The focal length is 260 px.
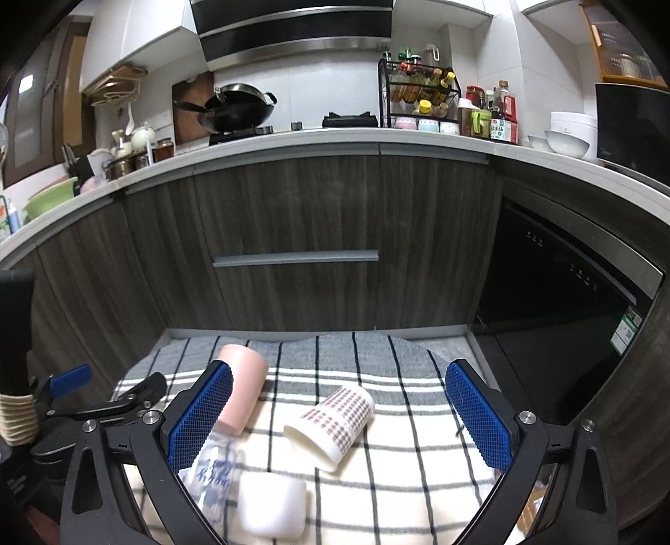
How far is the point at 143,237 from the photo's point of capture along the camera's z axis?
2.609 ft

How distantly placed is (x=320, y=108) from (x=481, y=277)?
1.052 metres

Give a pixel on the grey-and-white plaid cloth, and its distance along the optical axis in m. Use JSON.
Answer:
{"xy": [398, 482], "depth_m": 0.220}

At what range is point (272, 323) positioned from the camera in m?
1.002

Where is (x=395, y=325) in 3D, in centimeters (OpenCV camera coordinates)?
(22.5, 14.2, 99.4)

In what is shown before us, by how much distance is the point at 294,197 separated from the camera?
0.737m

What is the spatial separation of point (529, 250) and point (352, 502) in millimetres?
701

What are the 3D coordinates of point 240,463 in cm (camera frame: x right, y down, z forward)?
(-11.8, 21.0, 24.1)

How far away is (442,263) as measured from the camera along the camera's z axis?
2.765 feet

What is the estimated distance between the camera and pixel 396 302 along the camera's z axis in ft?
3.063

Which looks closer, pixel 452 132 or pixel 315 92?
pixel 452 132

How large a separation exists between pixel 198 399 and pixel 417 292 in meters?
0.898

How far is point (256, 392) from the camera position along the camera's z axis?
11.73 inches

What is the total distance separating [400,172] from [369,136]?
0.465 feet

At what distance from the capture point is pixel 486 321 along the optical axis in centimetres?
83.0

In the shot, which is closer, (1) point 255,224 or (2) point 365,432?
(2) point 365,432

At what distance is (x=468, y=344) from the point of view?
1002 millimetres

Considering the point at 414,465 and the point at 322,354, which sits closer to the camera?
the point at 414,465
